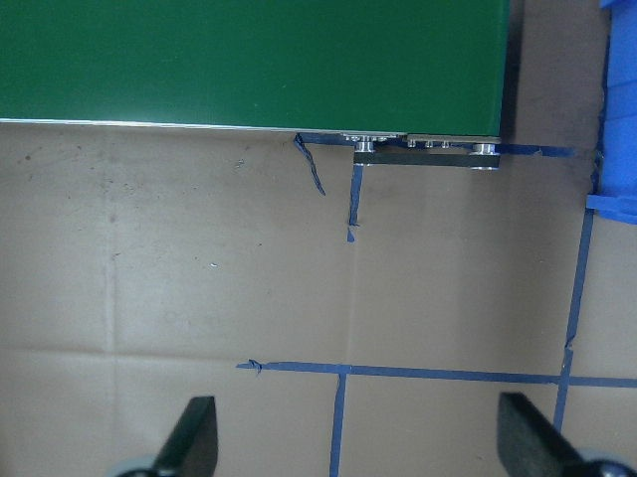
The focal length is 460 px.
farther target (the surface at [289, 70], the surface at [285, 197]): The surface at [285, 197].
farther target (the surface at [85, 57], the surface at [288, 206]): The surface at [288, 206].
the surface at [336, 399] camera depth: 498 millimetres.
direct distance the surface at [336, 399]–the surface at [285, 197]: 224 millimetres.
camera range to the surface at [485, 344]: 488 millimetres.
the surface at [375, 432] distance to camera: 503 millimetres.
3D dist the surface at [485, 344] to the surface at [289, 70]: 338 millimetres.
